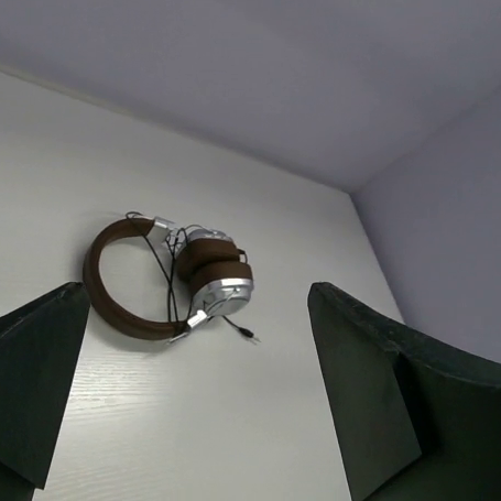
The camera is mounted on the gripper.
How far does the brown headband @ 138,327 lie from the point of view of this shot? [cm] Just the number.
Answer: 44.6
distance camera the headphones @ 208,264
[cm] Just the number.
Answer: 50.7
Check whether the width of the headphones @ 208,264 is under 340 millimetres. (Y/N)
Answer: Y
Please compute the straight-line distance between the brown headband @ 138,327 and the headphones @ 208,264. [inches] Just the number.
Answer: 4.5
